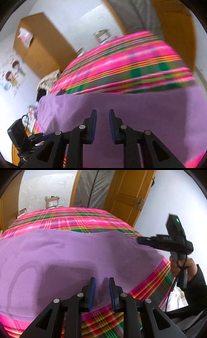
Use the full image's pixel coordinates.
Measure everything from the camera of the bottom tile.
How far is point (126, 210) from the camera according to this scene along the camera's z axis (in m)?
1.07

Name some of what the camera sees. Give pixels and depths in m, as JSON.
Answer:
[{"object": "purple cloth", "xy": [72, 260], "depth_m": 0.145}, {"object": "plaid bedspread", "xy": [72, 219], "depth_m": 0.318}]

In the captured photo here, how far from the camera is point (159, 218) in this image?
0.80 meters

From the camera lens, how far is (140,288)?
0.15 m

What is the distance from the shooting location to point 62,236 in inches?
7.00

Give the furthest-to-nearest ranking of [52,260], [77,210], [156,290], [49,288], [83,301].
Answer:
[77,210] → [156,290] → [52,260] → [49,288] → [83,301]

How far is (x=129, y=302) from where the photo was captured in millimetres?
64

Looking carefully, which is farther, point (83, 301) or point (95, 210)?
point (95, 210)

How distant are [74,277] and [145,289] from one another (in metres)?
0.15

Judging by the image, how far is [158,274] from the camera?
198 mm

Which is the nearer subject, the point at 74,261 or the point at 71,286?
the point at 71,286

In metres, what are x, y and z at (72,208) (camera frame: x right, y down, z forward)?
(-0.230, -0.381, 0.483)

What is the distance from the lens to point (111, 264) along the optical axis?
16.7 centimetres

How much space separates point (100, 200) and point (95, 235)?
5.899ft

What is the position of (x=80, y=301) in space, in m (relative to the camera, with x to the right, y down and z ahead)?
(-0.023, 0.043, 0.069)

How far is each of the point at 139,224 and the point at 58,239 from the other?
4.078ft

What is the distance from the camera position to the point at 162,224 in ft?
2.56

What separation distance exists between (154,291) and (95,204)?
1.91 m
